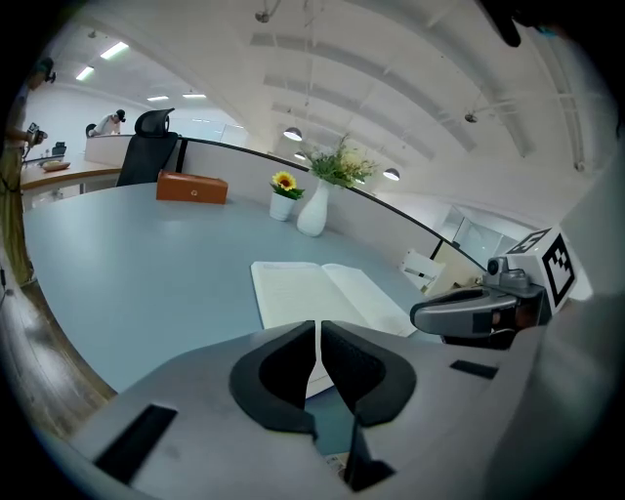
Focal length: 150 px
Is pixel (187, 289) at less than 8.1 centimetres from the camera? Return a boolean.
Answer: false
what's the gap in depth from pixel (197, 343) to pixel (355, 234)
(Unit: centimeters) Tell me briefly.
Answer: Approximately 73.5 centimetres.
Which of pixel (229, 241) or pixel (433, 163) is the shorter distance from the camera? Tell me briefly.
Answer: Pixel (229, 241), it seems.
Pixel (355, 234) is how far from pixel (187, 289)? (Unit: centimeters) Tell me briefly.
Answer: The distance is about 80.8 centimetres.
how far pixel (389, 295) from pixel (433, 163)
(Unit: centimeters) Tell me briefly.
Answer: That's roughly 570.9 centimetres.
